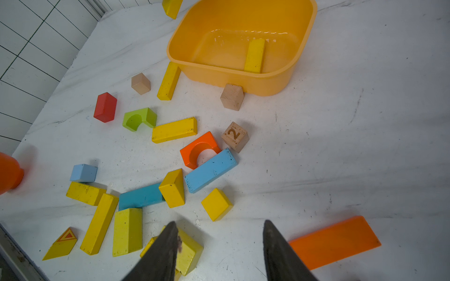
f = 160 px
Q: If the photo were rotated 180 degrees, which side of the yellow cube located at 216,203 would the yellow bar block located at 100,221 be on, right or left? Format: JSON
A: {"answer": "right"}
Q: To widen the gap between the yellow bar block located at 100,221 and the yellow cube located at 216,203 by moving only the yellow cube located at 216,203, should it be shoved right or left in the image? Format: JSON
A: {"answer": "right"}
